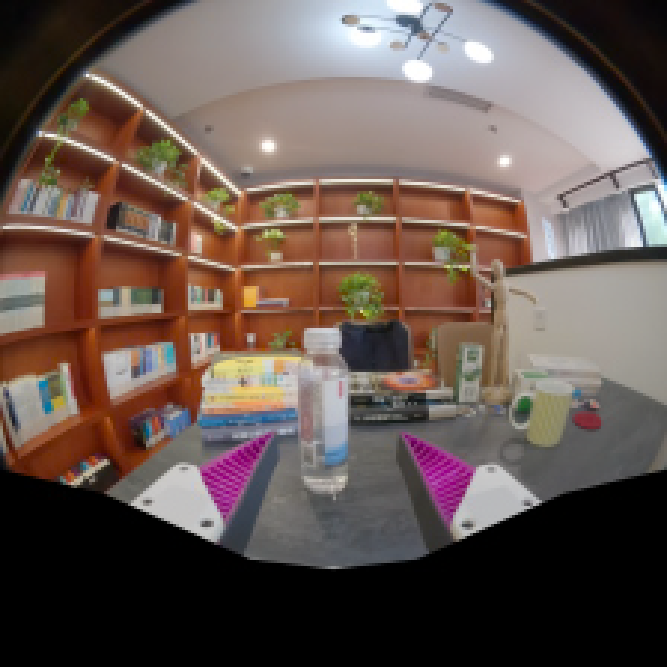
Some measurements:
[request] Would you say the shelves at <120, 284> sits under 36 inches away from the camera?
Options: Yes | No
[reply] No
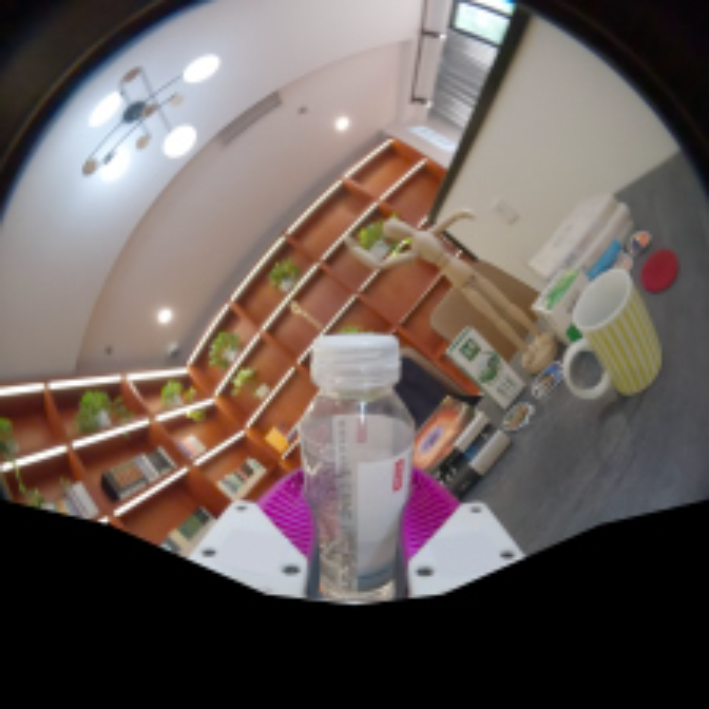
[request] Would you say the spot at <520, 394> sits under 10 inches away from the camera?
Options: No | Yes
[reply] No
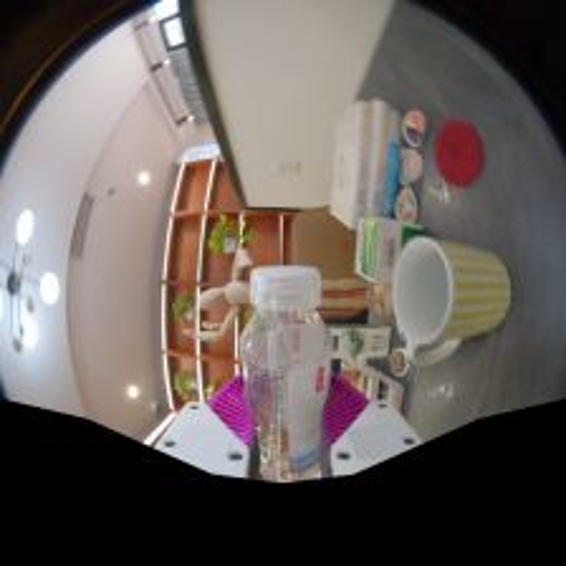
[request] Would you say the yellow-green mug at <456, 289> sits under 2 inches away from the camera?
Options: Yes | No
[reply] No
